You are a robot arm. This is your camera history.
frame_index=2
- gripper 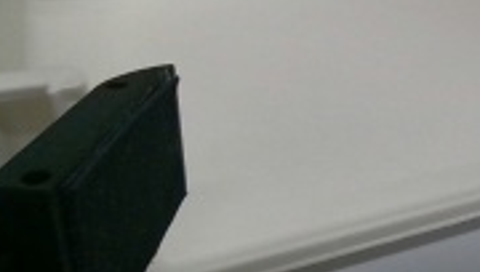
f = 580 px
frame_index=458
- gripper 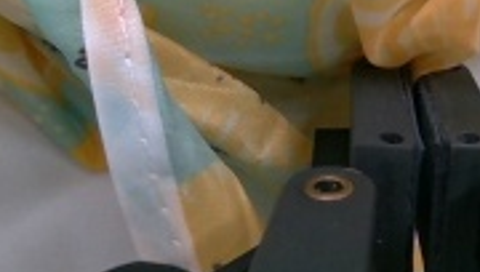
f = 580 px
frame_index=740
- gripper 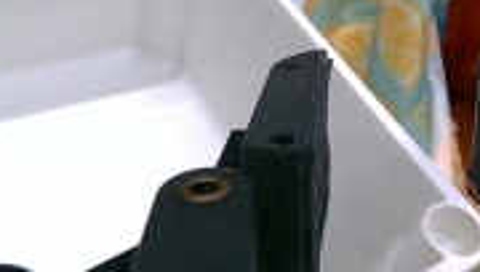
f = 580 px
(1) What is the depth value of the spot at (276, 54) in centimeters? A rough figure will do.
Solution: 21
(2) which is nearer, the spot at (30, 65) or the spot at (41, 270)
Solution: spot at (41, 270)
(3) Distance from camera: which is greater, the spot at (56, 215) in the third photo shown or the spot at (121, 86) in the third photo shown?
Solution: spot at (121, 86) in the third photo shown
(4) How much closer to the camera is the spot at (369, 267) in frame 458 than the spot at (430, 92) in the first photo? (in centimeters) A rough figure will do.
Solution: 18
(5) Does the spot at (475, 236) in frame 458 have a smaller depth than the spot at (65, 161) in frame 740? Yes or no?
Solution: yes
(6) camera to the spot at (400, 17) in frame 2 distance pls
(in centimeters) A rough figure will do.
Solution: 28
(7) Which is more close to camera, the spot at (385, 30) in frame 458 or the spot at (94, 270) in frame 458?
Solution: spot at (385, 30) in frame 458
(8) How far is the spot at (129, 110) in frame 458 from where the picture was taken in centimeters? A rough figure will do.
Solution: 9
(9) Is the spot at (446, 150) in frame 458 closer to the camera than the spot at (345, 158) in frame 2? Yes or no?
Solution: yes
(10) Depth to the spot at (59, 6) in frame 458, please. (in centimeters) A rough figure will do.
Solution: 9
